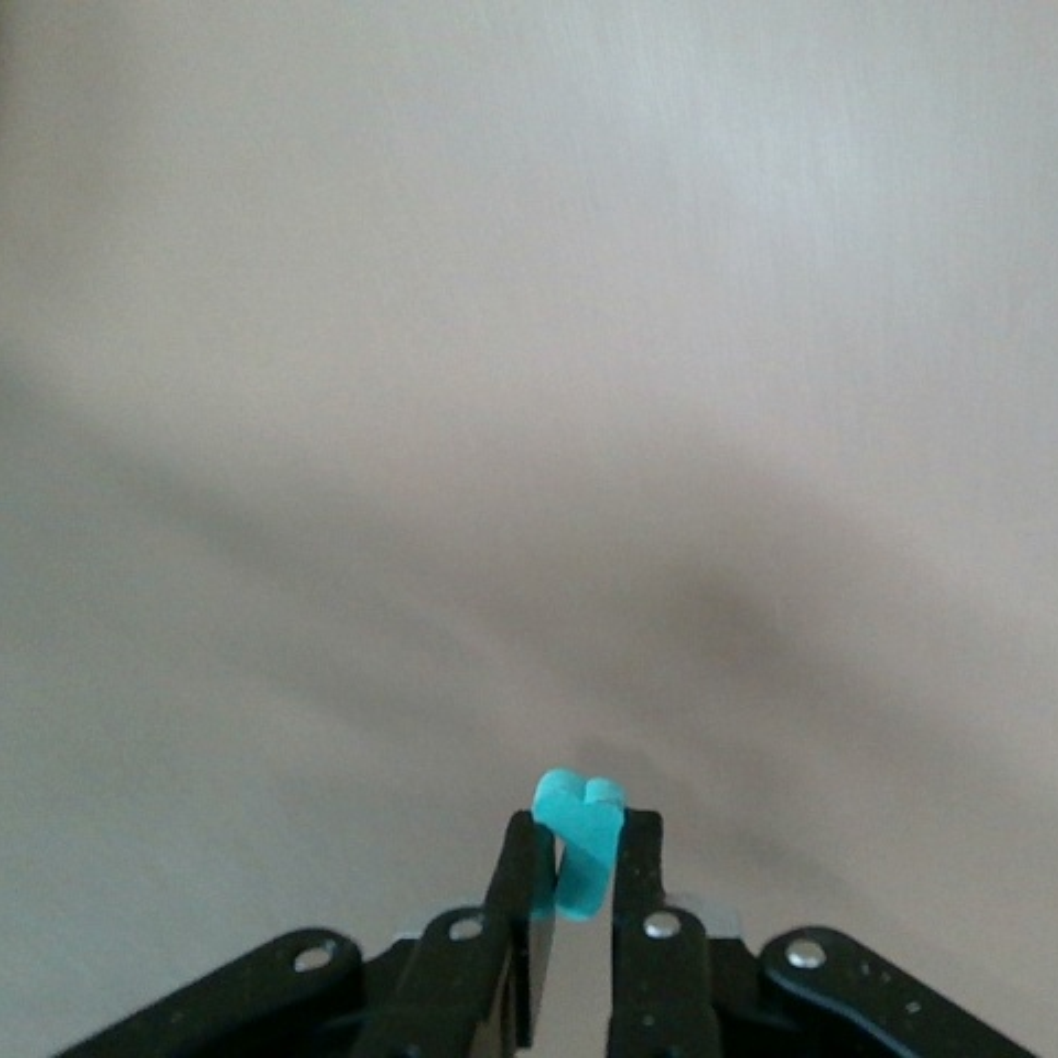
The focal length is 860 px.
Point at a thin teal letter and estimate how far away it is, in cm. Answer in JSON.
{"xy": [576, 825], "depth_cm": 14.4}
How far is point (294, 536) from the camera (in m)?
0.192
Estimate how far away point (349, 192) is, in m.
0.174
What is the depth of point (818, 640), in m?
0.190
